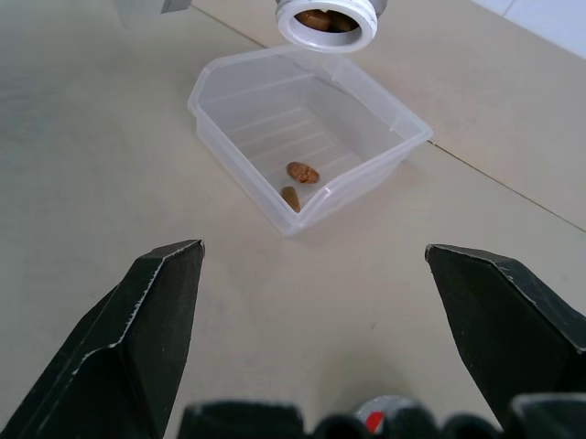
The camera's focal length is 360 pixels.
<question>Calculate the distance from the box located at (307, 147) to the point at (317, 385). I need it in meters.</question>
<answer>About 0.178 meters</answer>
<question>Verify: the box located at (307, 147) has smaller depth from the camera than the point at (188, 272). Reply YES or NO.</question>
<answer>NO</answer>
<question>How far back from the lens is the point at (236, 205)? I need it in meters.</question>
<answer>About 0.237 meters</answer>
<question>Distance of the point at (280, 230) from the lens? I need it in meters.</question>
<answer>About 0.233 meters</answer>
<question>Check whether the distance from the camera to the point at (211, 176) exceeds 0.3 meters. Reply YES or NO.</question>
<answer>NO</answer>
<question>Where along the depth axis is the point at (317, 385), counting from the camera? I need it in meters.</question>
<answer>About 0.180 meters</answer>
